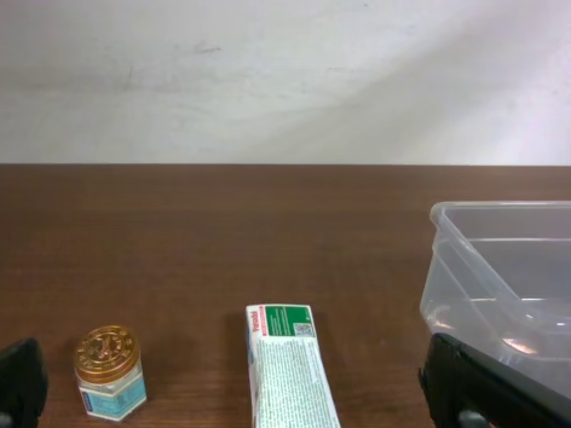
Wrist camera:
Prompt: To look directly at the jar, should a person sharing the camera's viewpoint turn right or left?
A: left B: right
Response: A

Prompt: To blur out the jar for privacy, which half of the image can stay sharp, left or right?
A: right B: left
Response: A

